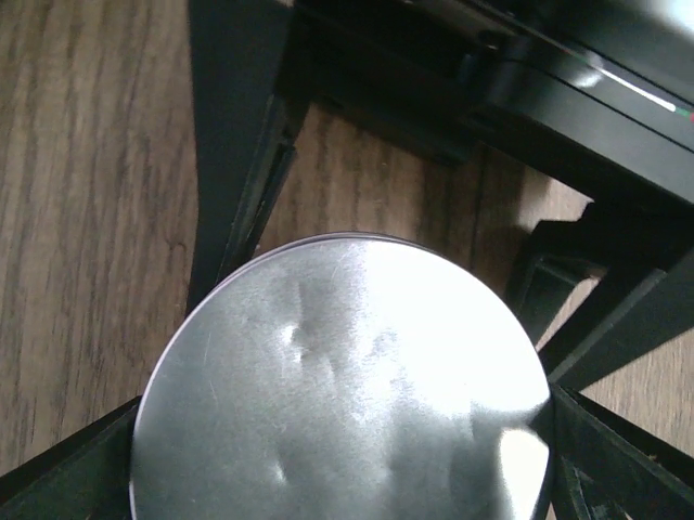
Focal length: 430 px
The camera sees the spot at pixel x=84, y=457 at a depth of 6.8 centimetres.
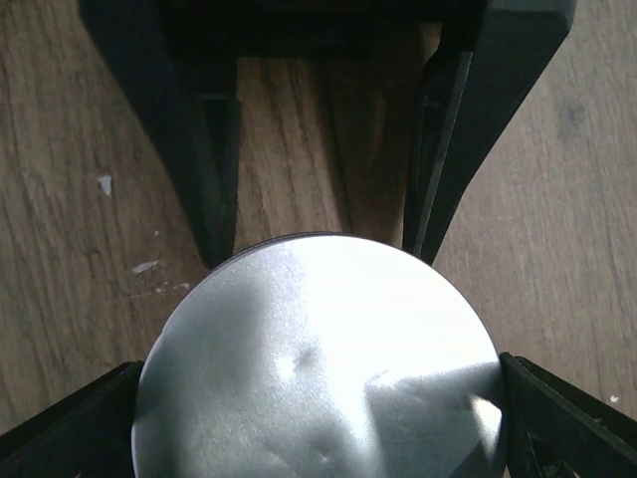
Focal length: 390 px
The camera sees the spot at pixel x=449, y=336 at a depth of 8.6 centimetres.
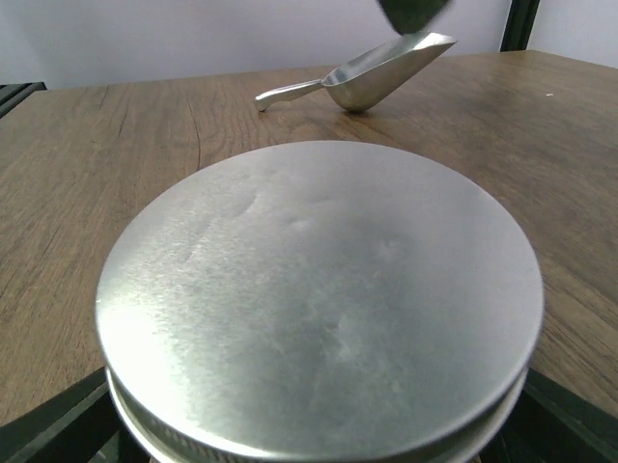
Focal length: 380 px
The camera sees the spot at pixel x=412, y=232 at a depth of 7.3 centimetres.
